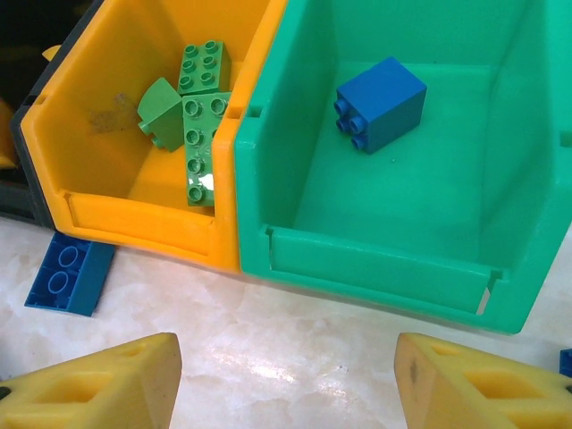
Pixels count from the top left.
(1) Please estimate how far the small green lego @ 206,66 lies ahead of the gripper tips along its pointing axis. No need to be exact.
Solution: Approx. 205 millimetres.
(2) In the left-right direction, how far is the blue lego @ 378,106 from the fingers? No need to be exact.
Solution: Just about 50 millimetres to the right.
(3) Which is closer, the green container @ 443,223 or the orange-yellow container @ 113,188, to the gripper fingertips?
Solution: Closer one's the green container.
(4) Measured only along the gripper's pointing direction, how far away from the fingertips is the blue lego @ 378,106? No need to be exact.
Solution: Roughly 129 millimetres ahead of the tips.
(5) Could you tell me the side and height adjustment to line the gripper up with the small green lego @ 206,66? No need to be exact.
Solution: Move 57 millimetres to the left and 61 millimetres up.
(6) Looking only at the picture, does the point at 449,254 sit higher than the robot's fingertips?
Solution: Yes.
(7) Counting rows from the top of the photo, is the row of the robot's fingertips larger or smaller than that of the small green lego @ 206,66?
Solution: The row number is larger for the robot's fingertips.
